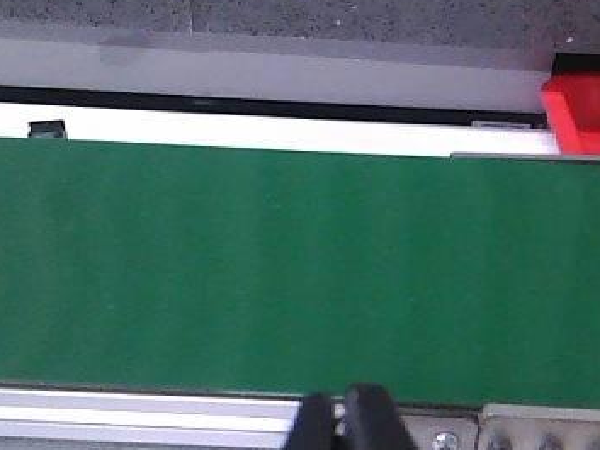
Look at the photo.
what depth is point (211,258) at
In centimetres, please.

30.1 centimetres.

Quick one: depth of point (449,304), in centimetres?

27.8 centimetres.

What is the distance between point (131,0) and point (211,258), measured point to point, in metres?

0.262 metres.

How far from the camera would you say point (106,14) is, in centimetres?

51.5 centimetres.

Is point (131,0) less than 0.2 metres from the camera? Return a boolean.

False

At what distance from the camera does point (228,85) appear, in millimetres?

554 millimetres.

